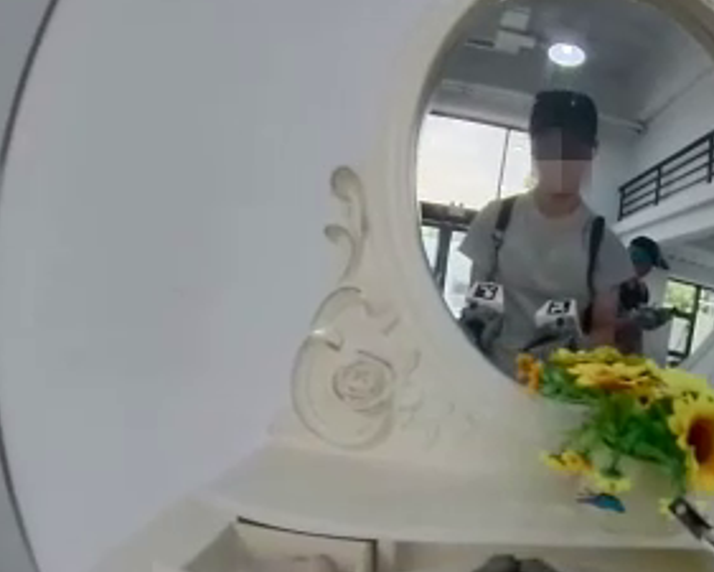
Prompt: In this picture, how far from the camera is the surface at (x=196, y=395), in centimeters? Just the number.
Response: 58.7

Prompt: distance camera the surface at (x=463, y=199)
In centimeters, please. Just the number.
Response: 43.2

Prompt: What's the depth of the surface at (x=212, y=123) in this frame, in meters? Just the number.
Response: 0.583

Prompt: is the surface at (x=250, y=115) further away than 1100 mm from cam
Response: no

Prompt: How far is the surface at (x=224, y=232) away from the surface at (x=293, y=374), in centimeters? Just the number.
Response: 23.7

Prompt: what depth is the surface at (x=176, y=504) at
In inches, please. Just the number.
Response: 18.3

